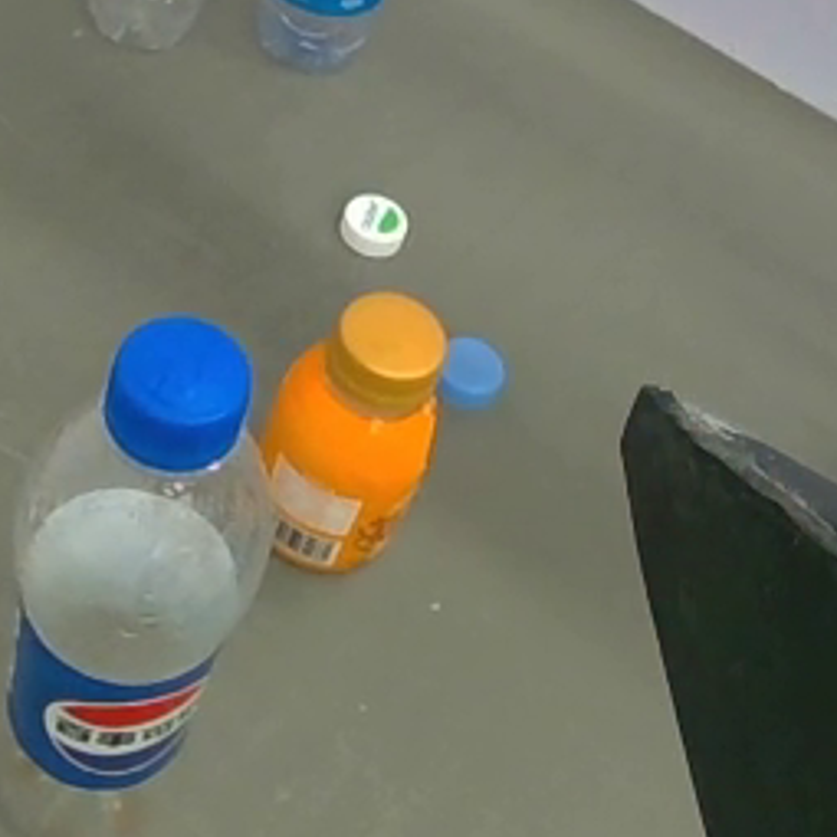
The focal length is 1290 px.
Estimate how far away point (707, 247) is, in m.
0.686
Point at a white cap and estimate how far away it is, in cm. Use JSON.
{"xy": [375, 224], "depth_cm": 63.6}
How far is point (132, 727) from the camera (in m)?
0.345
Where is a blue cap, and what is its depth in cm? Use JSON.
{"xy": [178, 392], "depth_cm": 26.6}
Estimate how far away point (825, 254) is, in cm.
70.1
